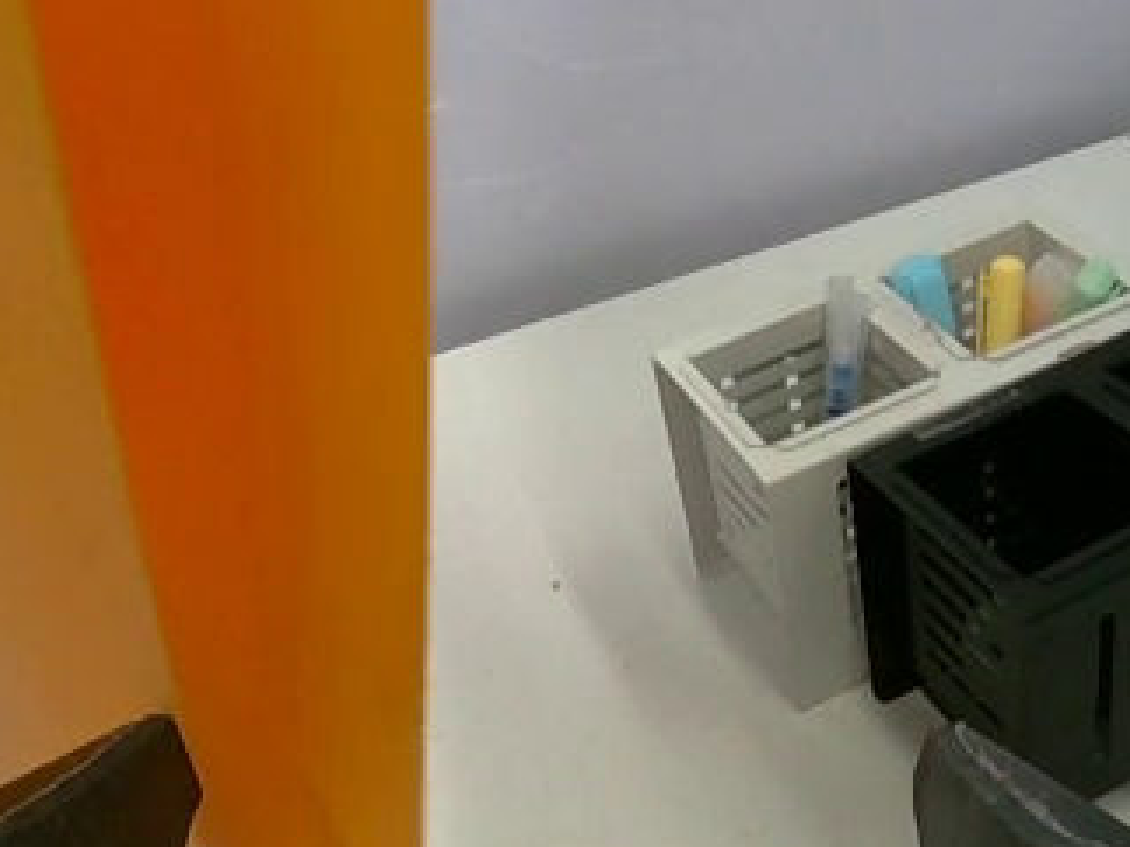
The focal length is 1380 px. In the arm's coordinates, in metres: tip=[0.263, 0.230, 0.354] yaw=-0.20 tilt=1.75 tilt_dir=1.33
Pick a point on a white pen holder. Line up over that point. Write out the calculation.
White pen holder: pixel (816, 463)
Spot straight below the gripper: below the image
Gap right in the image ≈ 0.051 m
Gap up in the image ≈ 0.321 m
Image right, in the arm's axes = (cos(yaw), sin(yaw)) = (cos(-0.20), sin(-0.20)) = (0.980, -0.199)
Image up, in the arm's axes = (-sin(yaw), cos(yaw)) = (0.199, 0.980)
Move = gap right · image right + gap up · image up = 0.051 · (0.980, -0.199) + 0.321 · (0.199, 0.980) = (0.114, 0.304) m
New position = tip + move = (0.263, 0.230) + (0.114, 0.304) = (0.377, 0.534) m
Length of the move = √(0.114² + 0.304²) = 0.325 m
Lined up before the move (within 0.02 m)? 0.325 ≥ 0.02, so no
